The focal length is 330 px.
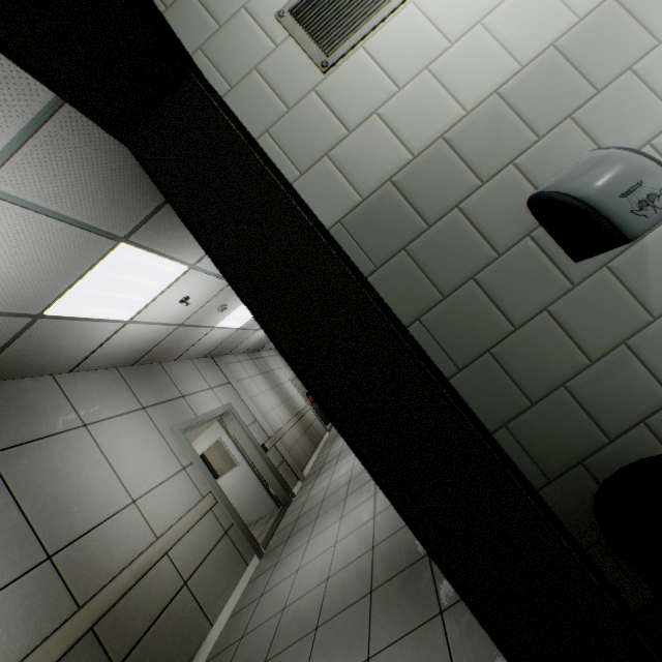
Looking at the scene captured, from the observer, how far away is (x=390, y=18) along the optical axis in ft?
4.32

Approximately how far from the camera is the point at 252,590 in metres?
3.77

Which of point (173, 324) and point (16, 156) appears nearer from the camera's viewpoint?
point (16, 156)

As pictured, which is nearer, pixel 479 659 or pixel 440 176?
pixel 440 176

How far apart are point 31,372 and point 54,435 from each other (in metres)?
0.71

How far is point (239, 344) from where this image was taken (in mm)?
7867

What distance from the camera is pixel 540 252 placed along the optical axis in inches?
47.8

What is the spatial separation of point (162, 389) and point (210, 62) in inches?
188

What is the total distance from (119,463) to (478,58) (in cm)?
459

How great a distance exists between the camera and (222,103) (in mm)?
746

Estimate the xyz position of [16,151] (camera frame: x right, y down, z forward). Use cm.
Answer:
(-164, -94, 173)

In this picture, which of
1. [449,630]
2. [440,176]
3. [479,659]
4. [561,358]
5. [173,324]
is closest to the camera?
[561,358]

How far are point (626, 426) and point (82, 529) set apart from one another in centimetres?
402

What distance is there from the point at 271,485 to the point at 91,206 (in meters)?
5.46

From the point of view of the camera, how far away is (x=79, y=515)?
3.04 m

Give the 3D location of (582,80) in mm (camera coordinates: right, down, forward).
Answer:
(917, -913, 1205)

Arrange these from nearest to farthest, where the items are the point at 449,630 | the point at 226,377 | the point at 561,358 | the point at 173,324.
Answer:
the point at 561,358, the point at 449,630, the point at 173,324, the point at 226,377

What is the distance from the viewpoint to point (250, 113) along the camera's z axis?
140cm

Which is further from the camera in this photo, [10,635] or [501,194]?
[10,635]

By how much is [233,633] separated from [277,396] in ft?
19.2

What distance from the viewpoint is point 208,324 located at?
18.0ft

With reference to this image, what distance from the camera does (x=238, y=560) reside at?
422 centimetres

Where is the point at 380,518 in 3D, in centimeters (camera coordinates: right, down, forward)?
(48, 183, 322)
